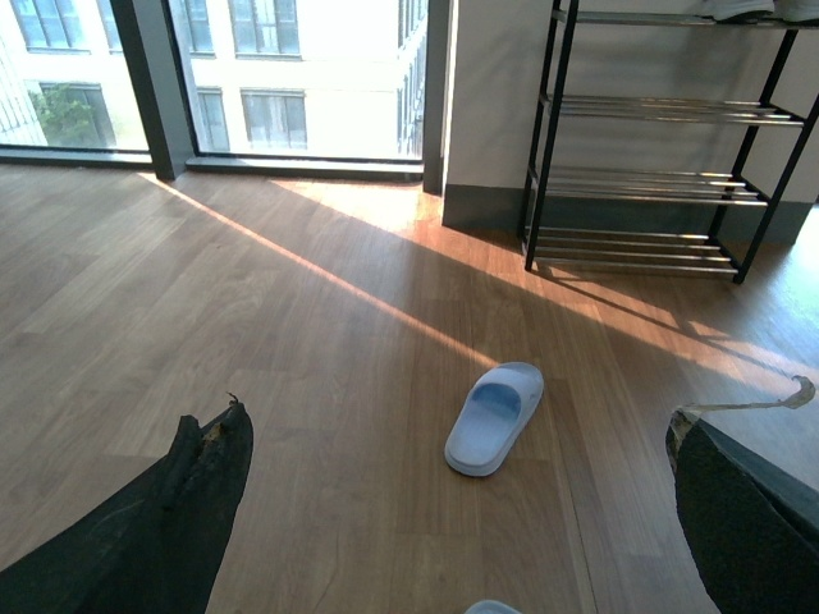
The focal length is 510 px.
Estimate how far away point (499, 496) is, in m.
0.673
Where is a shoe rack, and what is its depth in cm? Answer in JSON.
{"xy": [698, 252], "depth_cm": 124.9}
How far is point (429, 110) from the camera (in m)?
1.386
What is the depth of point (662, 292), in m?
1.099
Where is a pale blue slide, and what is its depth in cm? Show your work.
Location: (502, 402)
Opposite edges: (466, 400), (519, 433)
Size in the image = sqrt((519 - 466)^2 + (433 - 400)^2) = 62 px
Actual size ≈ 8.9 cm
Distance = focal length * actual size / size in the image = 510 * 8.9 / 62 = 73.2 cm
